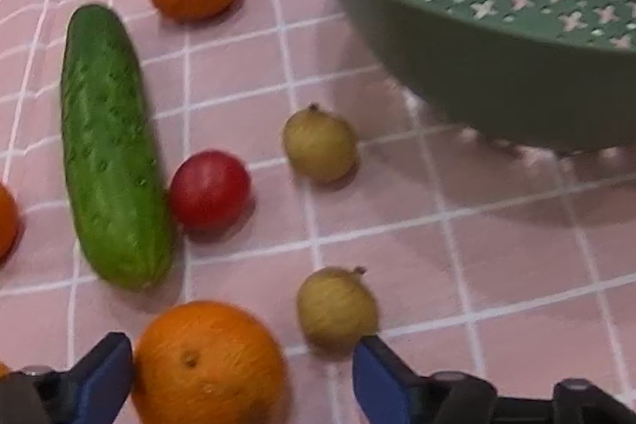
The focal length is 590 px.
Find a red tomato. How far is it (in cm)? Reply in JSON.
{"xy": [210, 188], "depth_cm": 20.6}
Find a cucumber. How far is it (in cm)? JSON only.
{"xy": [115, 185], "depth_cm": 20.0}
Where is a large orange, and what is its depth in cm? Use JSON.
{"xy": [210, 367], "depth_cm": 15.5}
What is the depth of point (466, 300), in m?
0.18
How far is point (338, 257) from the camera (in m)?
0.20
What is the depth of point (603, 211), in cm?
18.2
